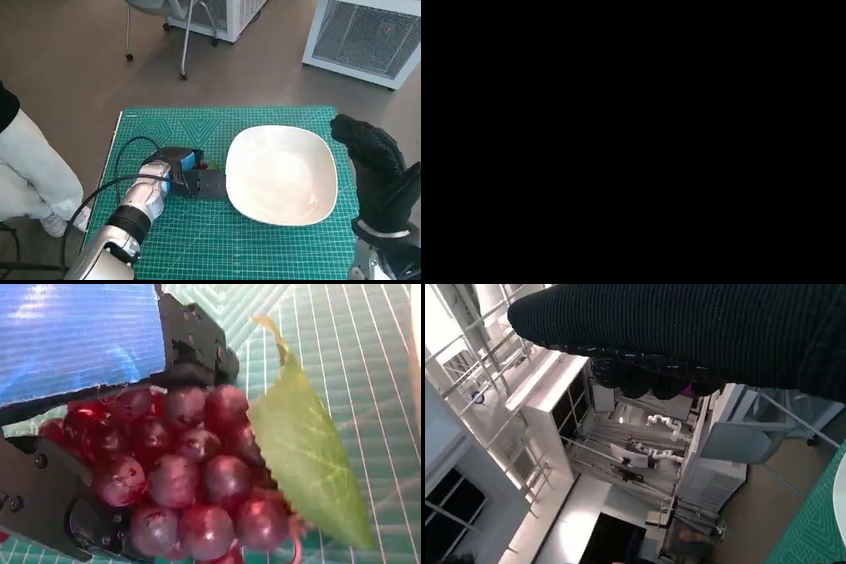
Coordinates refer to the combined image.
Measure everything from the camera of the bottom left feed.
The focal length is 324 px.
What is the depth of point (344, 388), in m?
0.163
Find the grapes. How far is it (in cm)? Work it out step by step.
Pixel: (183, 489)
Opposite edges: (173, 454), (173, 507)
Apparent size = 507 - 454 = 53 px
True size ≈ 1.7 cm
Depth = focal length * true size / apparent size = 324 * 1.7 / 53 = 10.4 cm
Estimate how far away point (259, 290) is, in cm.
24.2
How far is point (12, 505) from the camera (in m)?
0.077
